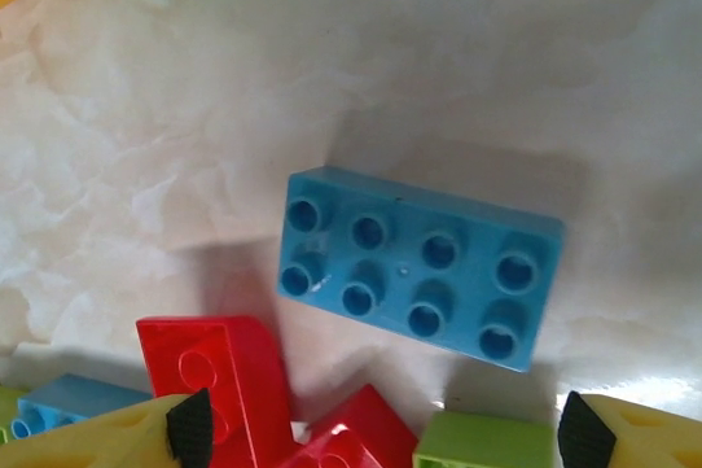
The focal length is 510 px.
approach-axis distance from fingertips to the light blue brick at [420, 267] (cm) = 2.9
Hand cam up/down from the gripper axis for the light blue brick at [420, 267] = up
the light blue brick at [420, 267] sideways distance from gripper (cm) = right: 0.8
